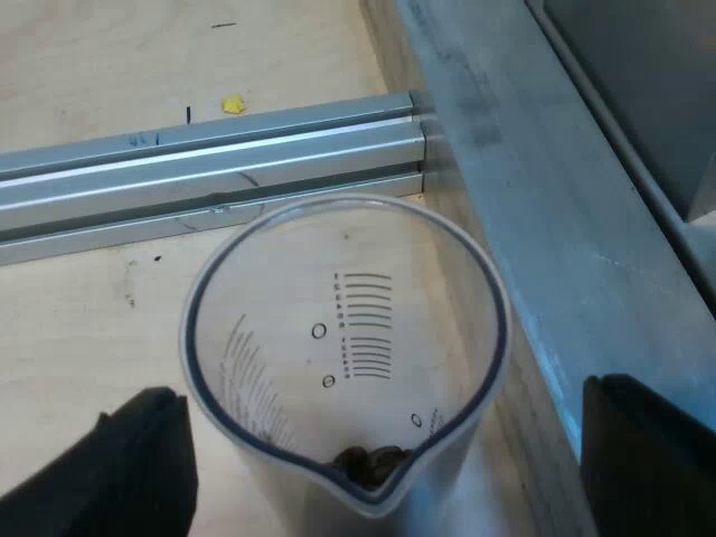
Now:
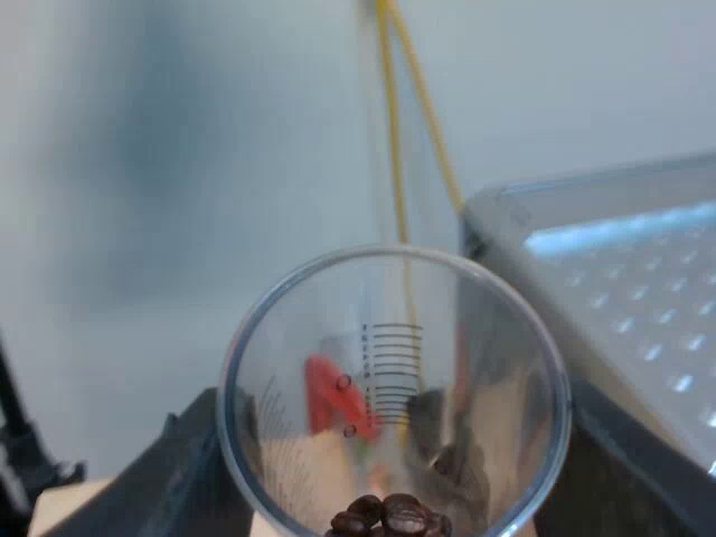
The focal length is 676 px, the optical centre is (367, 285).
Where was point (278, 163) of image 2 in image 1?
out of view
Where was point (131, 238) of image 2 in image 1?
out of view
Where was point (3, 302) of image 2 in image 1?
out of view
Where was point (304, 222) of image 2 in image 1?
out of view
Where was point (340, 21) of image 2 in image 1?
out of view
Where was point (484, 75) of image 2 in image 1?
out of view
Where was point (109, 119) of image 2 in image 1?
out of view
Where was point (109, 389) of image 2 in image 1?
out of view
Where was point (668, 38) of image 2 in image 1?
out of view
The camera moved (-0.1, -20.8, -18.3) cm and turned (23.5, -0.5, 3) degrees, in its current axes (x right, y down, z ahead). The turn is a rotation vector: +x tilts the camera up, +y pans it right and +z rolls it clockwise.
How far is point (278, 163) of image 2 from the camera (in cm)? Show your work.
In image 1: out of view, so can't triangulate
Estimated depth ≈ 100.8 cm
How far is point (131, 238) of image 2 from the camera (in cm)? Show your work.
In image 1: out of view, so can't triangulate
Estimated depth ≈ 102.4 cm
